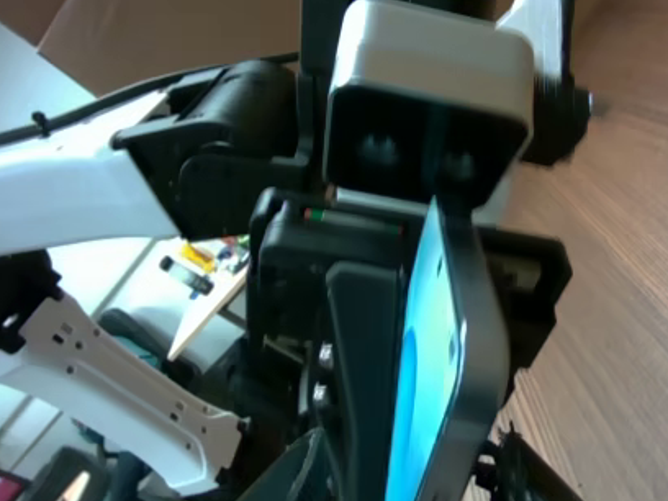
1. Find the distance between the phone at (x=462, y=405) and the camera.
6.9 cm.
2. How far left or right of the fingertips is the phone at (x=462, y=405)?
Right by 0.7 cm.
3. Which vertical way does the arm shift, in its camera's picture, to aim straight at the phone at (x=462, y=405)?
Up.
